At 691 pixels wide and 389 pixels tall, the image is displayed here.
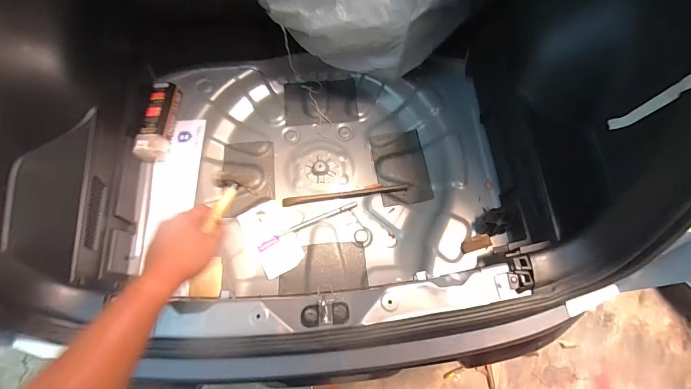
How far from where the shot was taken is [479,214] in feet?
2.858

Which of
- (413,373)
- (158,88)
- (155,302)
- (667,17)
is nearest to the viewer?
(155,302)

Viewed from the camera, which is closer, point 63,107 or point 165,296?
point 165,296

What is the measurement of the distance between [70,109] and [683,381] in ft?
6.625

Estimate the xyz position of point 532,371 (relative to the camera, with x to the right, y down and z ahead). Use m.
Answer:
(0.666, 0.629, 1.199)

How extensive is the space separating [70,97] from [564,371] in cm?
169.5

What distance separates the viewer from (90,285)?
2.338 feet

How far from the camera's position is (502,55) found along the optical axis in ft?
2.856

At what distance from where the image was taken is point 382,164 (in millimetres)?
1014

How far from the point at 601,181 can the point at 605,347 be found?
83.2 centimetres

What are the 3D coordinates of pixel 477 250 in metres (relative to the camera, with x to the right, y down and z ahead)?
(0.327, 0.138, 0.836)

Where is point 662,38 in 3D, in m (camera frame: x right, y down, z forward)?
(0.570, -0.280, 0.606)

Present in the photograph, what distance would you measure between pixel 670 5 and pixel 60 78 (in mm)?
1208

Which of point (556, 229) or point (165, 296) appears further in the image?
point (556, 229)

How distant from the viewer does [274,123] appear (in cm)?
105.1

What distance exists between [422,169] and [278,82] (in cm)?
51.3

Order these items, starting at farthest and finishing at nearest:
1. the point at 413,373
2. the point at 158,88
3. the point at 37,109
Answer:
the point at 413,373
the point at 158,88
the point at 37,109

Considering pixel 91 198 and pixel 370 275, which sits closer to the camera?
pixel 91 198

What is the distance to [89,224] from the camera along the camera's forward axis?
723 mm

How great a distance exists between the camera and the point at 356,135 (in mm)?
1023

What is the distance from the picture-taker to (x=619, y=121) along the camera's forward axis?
1.905ft

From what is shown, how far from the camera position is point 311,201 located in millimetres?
959

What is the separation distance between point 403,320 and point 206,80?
865 millimetres
